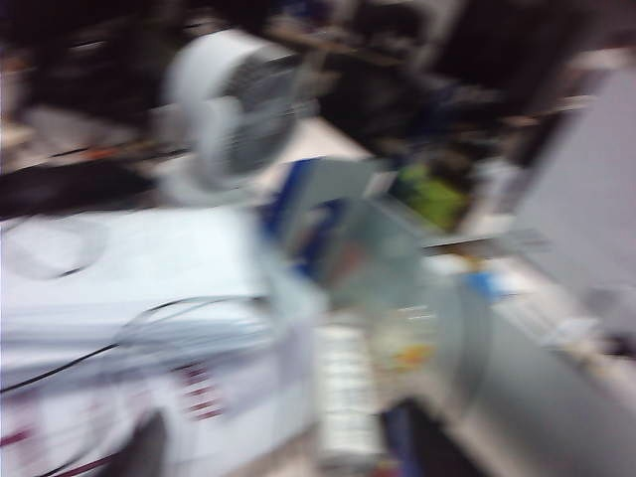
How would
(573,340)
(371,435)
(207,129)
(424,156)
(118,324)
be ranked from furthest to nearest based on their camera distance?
(424,156)
(207,129)
(573,340)
(371,435)
(118,324)

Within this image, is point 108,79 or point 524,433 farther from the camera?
point 108,79

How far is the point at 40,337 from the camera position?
16.20 inches

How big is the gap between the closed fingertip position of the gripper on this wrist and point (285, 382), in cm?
42.9

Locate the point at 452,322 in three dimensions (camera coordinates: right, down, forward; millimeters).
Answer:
(181, 120, 637)

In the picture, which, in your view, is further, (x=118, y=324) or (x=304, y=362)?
(x=304, y=362)

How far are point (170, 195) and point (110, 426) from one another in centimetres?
40.4

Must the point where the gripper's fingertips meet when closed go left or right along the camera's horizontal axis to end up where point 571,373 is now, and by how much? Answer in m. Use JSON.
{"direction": "right", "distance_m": 0.298}

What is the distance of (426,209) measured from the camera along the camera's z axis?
34.58 inches

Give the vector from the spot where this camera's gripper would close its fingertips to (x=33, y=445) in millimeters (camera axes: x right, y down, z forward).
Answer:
(-233, 137, 280)

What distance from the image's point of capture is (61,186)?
0.614 meters

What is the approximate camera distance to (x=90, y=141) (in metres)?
0.891

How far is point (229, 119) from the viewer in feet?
2.291

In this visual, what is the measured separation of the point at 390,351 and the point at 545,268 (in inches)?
13.13

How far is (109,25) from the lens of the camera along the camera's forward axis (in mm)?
1010

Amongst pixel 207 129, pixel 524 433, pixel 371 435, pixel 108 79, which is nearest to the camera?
pixel 371 435

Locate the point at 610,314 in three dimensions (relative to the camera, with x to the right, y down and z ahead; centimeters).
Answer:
(40.3, 10.9, 63.8)

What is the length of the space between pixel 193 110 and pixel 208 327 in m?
0.393

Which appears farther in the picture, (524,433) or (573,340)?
(573,340)

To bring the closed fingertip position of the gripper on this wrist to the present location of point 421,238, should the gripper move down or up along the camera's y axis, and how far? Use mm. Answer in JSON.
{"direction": "up", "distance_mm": 36}

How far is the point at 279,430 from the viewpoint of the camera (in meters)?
0.463

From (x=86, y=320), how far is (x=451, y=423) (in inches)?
18.41

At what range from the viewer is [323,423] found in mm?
491

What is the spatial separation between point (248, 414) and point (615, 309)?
0.519 m

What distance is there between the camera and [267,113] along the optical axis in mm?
752

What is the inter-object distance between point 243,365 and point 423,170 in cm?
50.7

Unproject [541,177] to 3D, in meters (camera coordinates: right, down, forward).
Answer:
(0.362, -0.099, 0.757)
